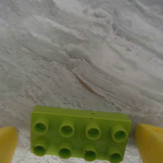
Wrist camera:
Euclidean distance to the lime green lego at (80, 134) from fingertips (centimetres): 1.0
